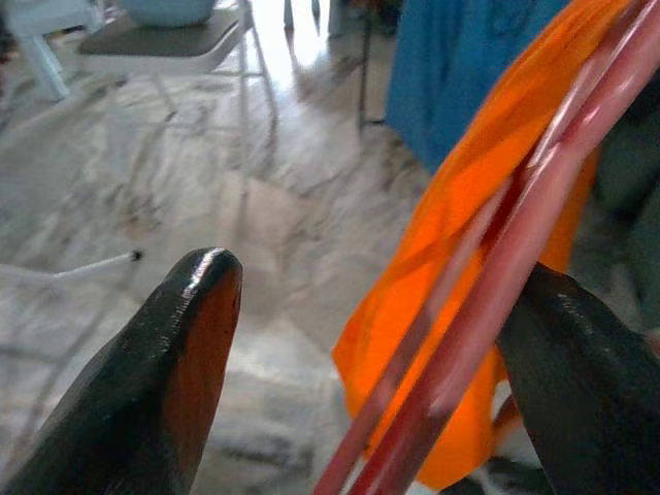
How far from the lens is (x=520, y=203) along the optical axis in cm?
8.2

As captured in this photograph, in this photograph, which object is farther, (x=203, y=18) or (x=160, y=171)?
(x=160, y=171)

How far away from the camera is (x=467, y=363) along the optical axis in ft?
0.25

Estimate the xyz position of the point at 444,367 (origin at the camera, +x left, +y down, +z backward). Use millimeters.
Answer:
(-20, 22, -77)

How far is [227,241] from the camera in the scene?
1113 millimetres

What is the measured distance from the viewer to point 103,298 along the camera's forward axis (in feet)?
3.32

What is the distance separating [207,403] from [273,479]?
2.688 ft

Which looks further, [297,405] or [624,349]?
[297,405]

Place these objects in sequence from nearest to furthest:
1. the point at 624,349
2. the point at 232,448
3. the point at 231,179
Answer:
the point at 624,349
the point at 232,448
the point at 231,179

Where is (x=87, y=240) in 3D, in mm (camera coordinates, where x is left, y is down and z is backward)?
(671, -18, -1131)

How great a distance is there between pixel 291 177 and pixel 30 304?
0.75 meters

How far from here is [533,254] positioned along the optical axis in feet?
0.26

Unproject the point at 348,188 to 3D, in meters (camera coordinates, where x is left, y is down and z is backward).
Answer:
(-0.039, -0.175, -1.244)

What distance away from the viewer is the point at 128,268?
3.500 feet

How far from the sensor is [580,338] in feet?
0.21

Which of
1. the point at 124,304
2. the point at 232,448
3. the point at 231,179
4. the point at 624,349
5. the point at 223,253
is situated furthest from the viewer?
the point at 231,179

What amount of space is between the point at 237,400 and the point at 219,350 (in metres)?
0.85

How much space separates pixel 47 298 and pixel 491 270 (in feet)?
3.92

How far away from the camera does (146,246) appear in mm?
1112

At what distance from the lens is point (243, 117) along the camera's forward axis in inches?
46.76

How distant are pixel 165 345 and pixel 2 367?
1122 mm

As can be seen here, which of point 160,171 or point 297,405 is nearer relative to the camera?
point 297,405

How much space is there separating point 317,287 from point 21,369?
66.6 cm
